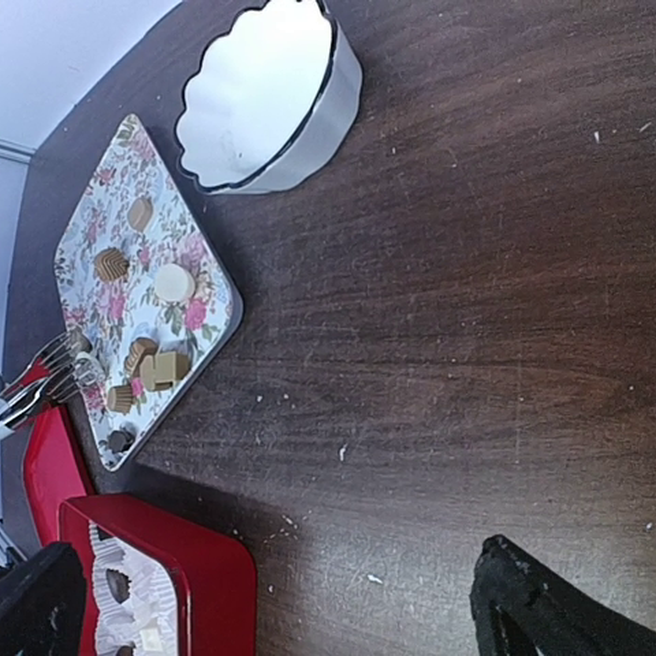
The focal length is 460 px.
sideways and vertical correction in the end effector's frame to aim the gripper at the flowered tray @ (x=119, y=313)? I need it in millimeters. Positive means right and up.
-140, -67

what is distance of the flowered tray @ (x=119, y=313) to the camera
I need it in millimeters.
408

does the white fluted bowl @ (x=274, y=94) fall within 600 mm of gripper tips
yes

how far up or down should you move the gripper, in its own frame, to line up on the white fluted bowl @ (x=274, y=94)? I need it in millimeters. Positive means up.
115

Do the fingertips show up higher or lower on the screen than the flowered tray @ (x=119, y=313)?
lower

